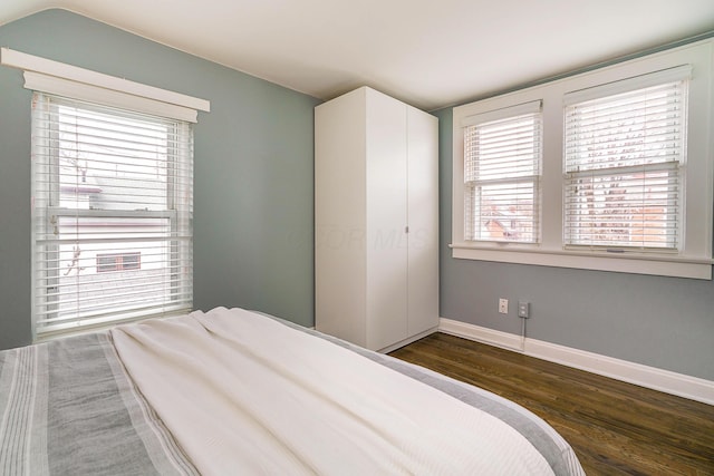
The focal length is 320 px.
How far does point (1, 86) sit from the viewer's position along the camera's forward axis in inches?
64.6

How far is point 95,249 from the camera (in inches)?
76.9

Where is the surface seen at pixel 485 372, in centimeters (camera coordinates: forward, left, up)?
(247, -101, -106)

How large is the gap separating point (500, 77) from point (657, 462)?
272 cm

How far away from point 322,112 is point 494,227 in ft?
6.50

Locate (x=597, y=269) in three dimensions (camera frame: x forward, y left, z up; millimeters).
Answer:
(2463, -1876, -244)

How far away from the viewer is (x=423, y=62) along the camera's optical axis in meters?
2.42

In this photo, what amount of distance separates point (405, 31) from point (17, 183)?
2.38m

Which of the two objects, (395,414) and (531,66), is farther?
(531,66)

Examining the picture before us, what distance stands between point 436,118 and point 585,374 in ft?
8.65

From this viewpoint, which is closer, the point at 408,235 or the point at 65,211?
the point at 65,211

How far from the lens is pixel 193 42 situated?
216 cm

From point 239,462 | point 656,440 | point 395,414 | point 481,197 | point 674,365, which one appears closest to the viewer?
point 239,462

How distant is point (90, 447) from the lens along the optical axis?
727mm

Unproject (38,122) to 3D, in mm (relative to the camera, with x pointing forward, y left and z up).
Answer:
(1755, 1771, 645)

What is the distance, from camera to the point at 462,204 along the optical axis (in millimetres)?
3223

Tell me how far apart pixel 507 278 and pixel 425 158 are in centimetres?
140

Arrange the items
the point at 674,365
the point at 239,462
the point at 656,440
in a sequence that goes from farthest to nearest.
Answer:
1. the point at 674,365
2. the point at 656,440
3. the point at 239,462

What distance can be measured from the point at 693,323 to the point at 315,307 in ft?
9.30

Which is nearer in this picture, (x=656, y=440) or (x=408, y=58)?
(x=656, y=440)

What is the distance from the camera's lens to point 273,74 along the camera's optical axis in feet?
8.60

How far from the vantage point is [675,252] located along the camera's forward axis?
2158mm

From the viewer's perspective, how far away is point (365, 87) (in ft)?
8.54
